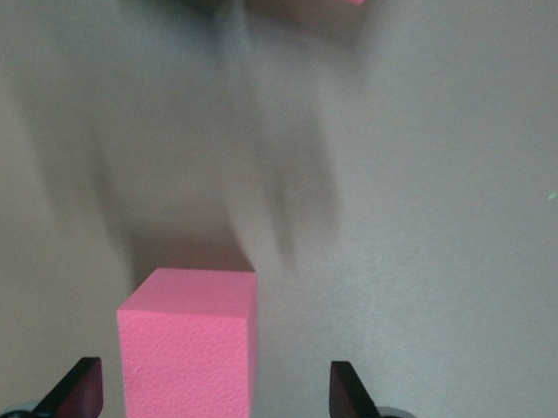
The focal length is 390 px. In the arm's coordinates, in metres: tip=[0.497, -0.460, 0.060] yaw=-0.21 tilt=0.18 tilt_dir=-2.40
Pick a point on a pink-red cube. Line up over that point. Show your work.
Pink-red cube: pixel (188, 349)
Going straight down, the gripper lands at: (219, 370)
Error right in the picture ≈ -0.014 m
Error up in the picture ≈ 0.010 m
Picture right, in the arm's axes = (cos(yaw), sin(yaw)) = (cos(-0.21), sin(-0.21)) = (0.978, -0.208)
Picture up, in the arm's axes = (-sin(yaw), cos(yaw)) = (0.208, 0.978)
Move = error right × picture right + error up × picture up = -0.014 × (0.978, -0.208) + 0.010 × (0.208, 0.978) = (-0.012, 0.013) m
Target = tip + move = (0.497, -0.460) + (-0.012, 0.013) = (0.485, -0.447) m
Length of the move = √((-0.012)² + 0.013²) = 0.018 m
Lined up already (within 0.02 m)? 0.018 < 0.02, so yes
